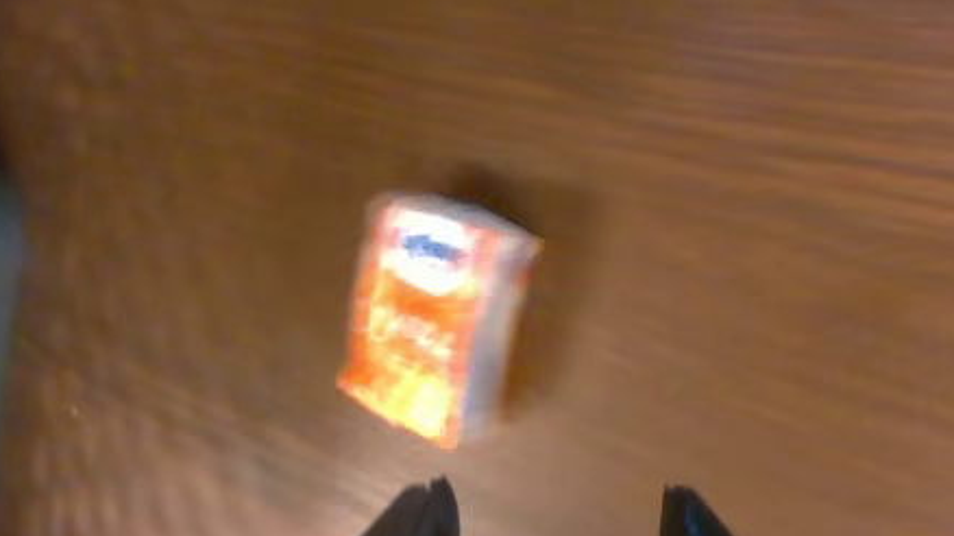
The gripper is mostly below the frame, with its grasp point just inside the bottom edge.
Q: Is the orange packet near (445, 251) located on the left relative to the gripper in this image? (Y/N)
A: Y
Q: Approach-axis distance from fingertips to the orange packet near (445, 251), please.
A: The orange packet near (445, 251): 13.6 cm.
